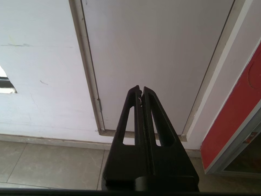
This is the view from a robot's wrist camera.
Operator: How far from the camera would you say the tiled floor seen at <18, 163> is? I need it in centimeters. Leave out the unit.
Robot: 118.7
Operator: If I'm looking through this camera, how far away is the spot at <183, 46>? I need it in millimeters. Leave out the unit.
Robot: 702
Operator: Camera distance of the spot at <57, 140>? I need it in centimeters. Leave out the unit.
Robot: 122.6
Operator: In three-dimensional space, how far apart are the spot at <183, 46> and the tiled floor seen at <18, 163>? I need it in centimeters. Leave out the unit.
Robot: 127.5
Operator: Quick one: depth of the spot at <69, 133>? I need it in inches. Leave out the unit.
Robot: 45.8
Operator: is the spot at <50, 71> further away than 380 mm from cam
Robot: Yes.
